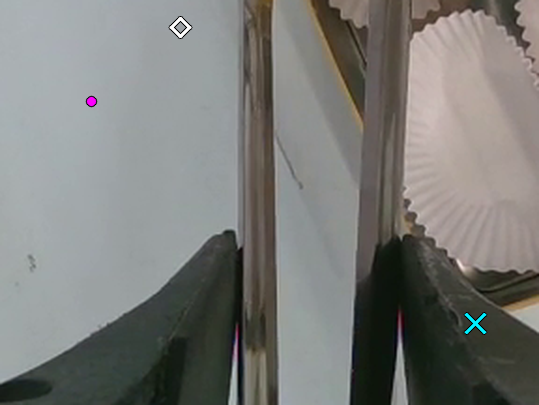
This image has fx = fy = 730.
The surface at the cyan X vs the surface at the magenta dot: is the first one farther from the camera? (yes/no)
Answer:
No.
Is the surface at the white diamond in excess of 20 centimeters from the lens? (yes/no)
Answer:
Yes.
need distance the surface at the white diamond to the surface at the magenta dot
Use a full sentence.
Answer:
The vector from the surface at the white diamond to the surface at the magenta dot has a length of 5.6 centimeters.
